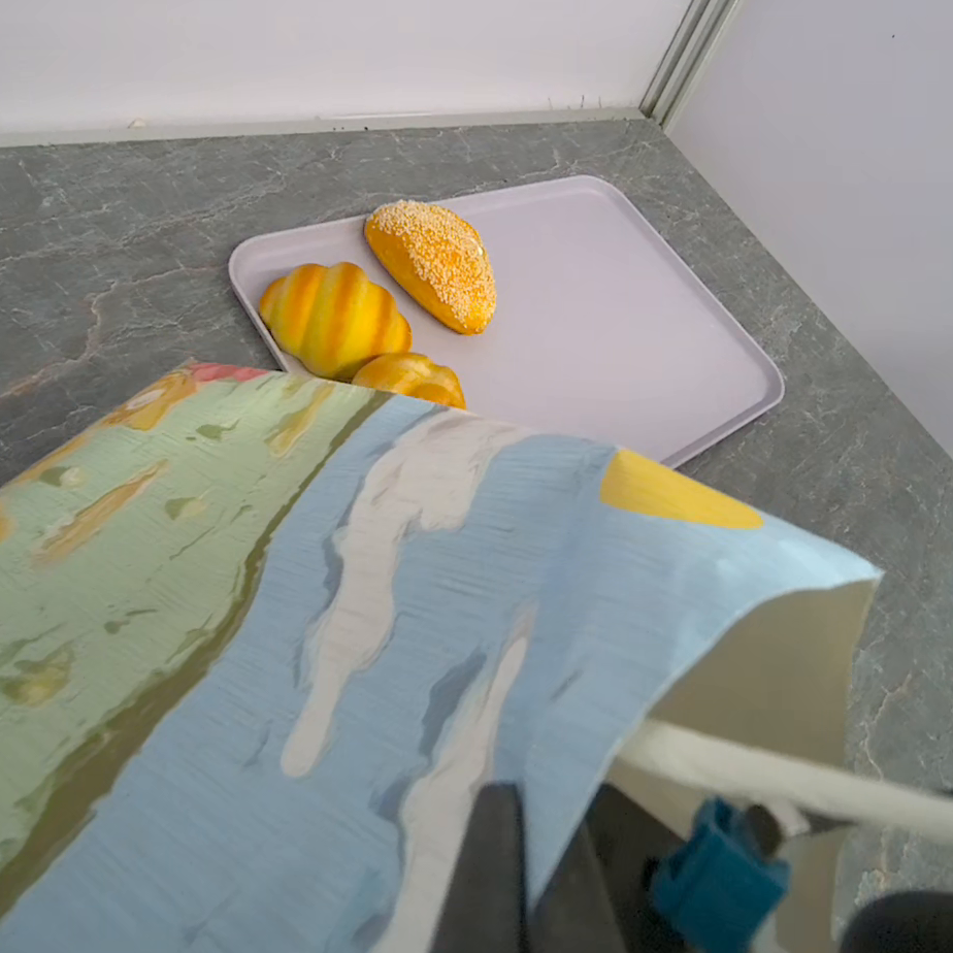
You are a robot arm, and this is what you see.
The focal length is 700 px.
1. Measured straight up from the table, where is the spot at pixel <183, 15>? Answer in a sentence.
Measured up from the table, the spot at pixel <183, 15> is at 6.4 cm.
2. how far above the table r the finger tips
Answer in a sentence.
To bring its tips level with the table, the hand must descend 25.3 cm.
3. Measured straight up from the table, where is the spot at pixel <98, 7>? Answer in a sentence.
Relative to the table, the height of the spot at pixel <98, 7> is 6.6 cm.
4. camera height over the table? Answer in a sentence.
The lens's height over the table is 35.2 cm.
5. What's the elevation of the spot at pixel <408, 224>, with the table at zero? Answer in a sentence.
Relative to the table, the height of the spot at pixel <408, 224> is 4.5 cm.
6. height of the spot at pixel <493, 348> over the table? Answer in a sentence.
Measured up from the table, the spot at pixel <493, 348> is at 0.0 cm.
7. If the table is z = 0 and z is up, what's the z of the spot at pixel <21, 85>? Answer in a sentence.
Relative to the table, the height of the spot at pixel <21, 85> is 1.6 cm.
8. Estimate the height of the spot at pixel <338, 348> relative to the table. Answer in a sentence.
The spot at pixel <338, 348> is 3.3 cm above the table.
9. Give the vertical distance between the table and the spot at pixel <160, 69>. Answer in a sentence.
The spot at pixel <160, 69> is 2.7 cm above the table.
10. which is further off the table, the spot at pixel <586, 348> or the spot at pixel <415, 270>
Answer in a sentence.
The one that's higher is the spot at pixel <415, 270>.
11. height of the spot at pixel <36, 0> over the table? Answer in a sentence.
The spot at pixel <36, 0> is 6.9 cm above the table.
